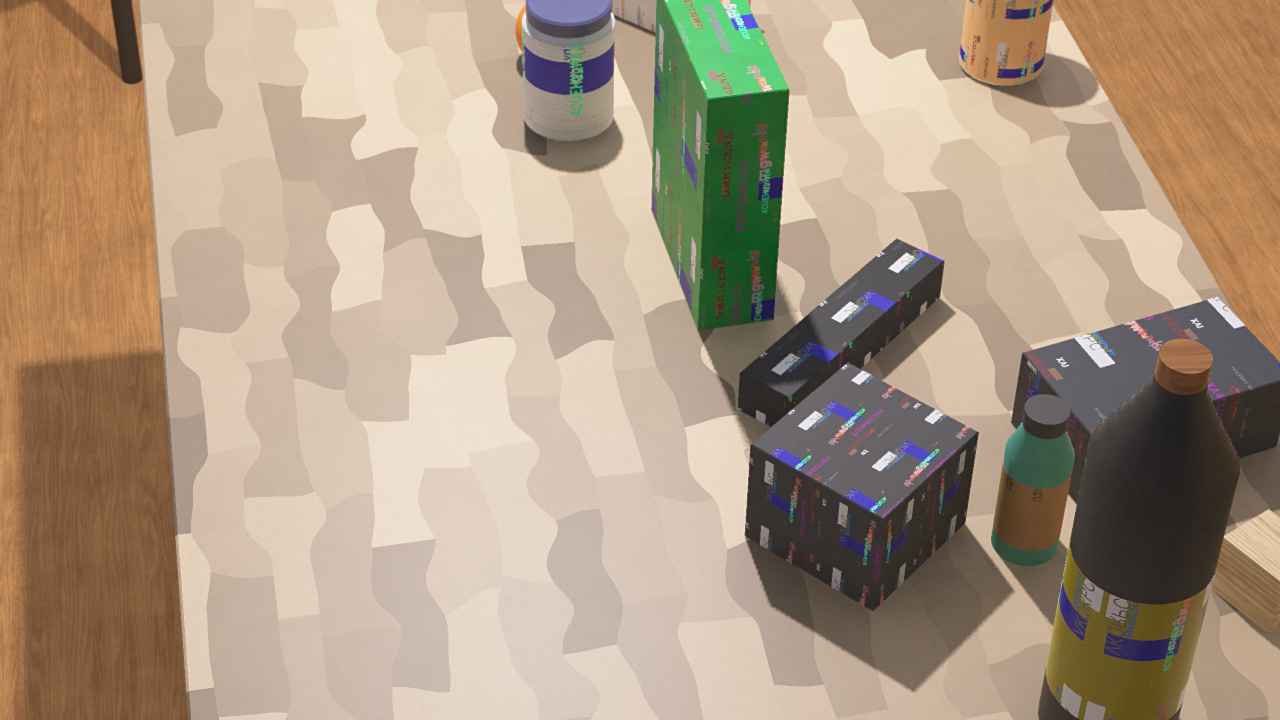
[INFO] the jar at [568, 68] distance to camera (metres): 1.97
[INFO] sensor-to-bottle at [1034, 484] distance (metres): 1.61
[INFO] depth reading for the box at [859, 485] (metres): 1.59
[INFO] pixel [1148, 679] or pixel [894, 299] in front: pixel [1148, 679]
